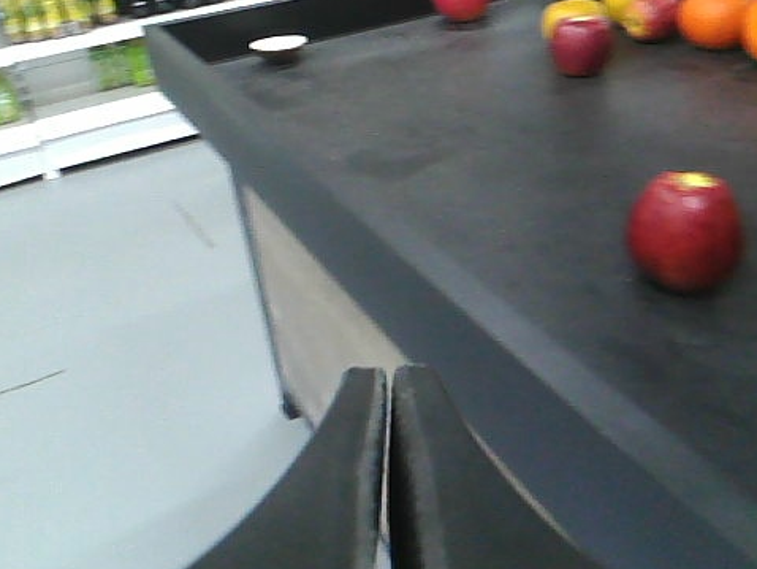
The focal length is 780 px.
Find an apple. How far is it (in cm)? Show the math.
Position in the image: (684, 229)
Endpoints: (684, 171), (684, 292)
Apparent span = 292 - 171 = 121 px
Real span ~ 8.6 cm
Depth = focal length * real span / apparent span = 780 * 8.6 / 121 = 55.4 cm
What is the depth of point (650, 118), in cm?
87.5
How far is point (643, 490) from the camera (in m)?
0.351
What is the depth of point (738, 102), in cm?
89.1
